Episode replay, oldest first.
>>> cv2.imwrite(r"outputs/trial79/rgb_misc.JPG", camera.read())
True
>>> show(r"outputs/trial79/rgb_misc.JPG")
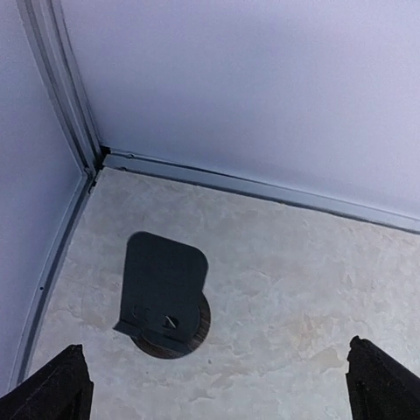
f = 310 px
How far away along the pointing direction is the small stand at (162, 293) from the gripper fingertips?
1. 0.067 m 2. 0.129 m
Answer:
2
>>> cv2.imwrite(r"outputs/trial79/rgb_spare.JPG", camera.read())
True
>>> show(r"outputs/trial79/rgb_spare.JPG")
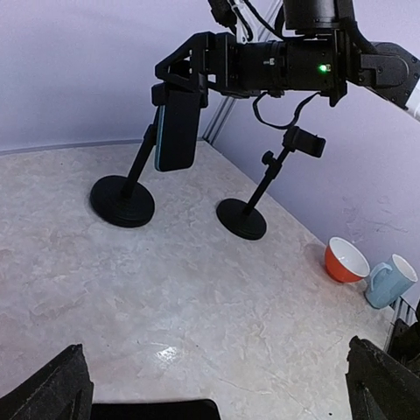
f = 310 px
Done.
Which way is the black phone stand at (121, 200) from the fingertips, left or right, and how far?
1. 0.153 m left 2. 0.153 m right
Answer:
1
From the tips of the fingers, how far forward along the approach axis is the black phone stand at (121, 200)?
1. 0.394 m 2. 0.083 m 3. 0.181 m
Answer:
1
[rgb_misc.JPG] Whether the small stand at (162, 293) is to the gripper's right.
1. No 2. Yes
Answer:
1
